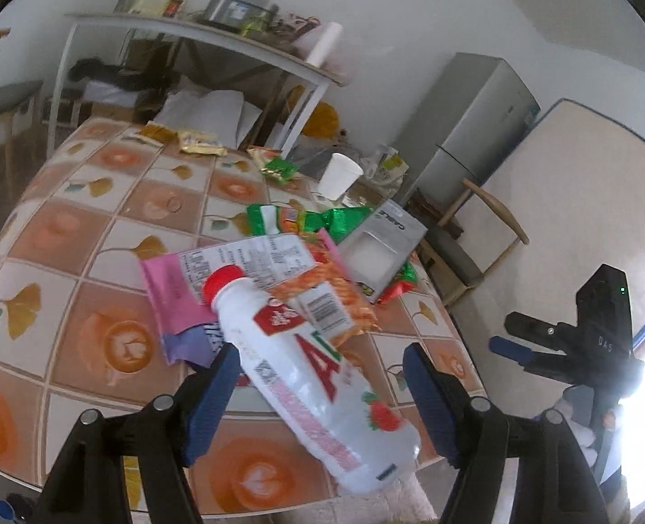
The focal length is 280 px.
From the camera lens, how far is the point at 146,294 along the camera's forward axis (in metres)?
0.203

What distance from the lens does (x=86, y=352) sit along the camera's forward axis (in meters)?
0.136

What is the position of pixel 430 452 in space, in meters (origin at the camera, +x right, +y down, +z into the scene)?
(0.113, 0.194, 0.221)

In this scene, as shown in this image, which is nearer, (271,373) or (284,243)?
(271,373)

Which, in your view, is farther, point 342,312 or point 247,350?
point 342,312

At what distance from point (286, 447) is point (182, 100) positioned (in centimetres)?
142.1

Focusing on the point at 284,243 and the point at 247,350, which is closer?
the point at 247,350

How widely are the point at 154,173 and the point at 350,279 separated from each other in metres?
0.313

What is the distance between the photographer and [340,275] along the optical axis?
0.913ft

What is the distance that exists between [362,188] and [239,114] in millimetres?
845

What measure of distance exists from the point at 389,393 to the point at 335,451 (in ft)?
0.457

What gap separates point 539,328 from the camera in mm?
167

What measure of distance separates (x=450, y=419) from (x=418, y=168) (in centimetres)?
198.0

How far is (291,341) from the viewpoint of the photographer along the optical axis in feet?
0.576

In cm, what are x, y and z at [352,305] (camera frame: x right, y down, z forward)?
(2.8, 4.0, 25.4)

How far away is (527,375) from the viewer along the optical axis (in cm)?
102.7

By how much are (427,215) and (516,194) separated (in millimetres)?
673

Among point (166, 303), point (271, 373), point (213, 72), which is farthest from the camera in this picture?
point (213, 72)

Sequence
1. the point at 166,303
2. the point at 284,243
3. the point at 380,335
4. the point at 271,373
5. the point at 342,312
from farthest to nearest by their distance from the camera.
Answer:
the point at 380,335, the point at 284,243, the point at 342,312, the point at 166,303, the point at 271,373

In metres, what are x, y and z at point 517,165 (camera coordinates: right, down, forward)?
(1.322, -0.678, 1.466)

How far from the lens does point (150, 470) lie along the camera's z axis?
4.1 centimetres

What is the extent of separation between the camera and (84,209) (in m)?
0.218

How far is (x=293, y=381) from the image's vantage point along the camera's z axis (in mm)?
159
